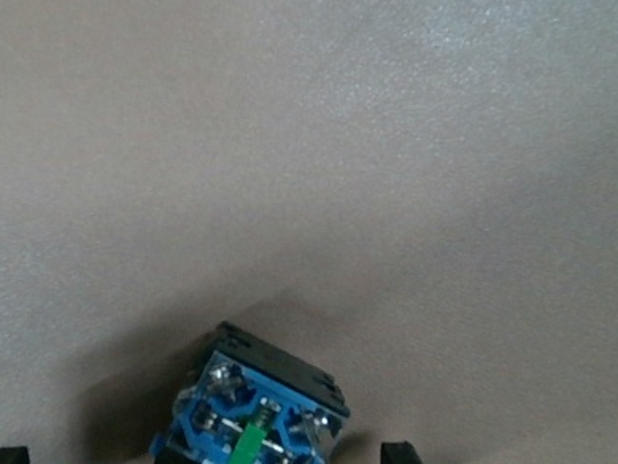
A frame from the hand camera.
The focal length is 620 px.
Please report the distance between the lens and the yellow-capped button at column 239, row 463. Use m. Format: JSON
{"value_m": 0.133}
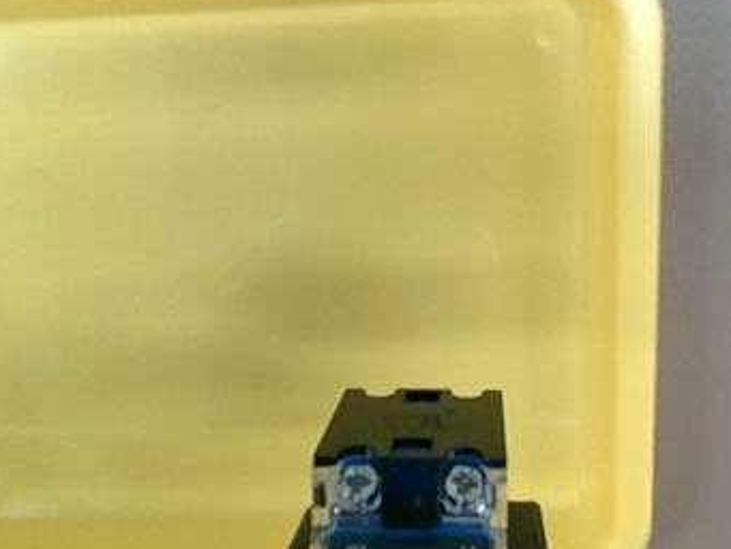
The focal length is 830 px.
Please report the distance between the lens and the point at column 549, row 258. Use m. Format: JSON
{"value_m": 0.318}
